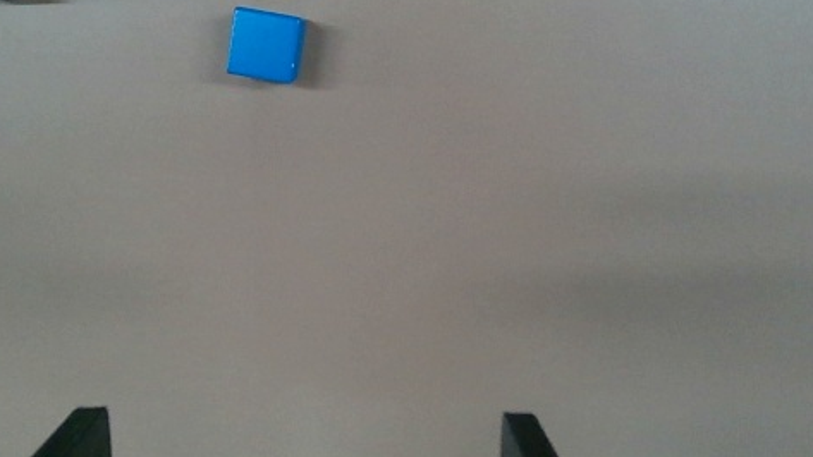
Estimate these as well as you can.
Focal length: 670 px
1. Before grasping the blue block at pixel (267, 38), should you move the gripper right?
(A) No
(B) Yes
(A)
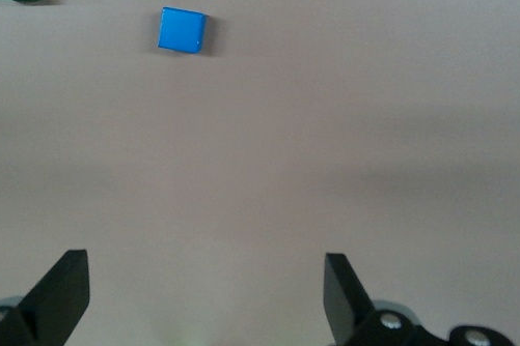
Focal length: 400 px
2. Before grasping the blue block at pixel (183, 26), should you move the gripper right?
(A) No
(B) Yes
(A)
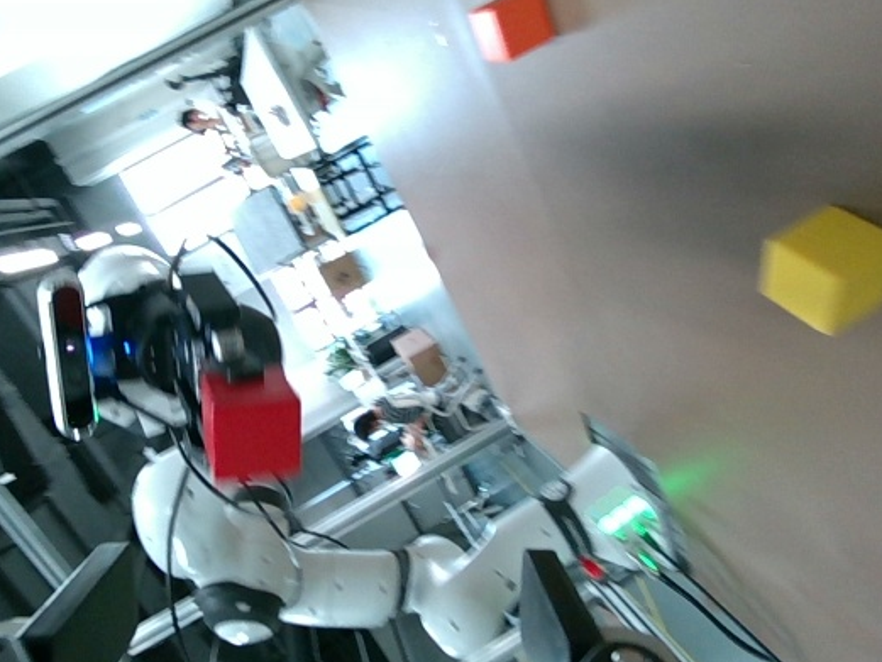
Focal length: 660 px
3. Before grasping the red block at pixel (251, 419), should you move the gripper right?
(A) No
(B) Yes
(A)
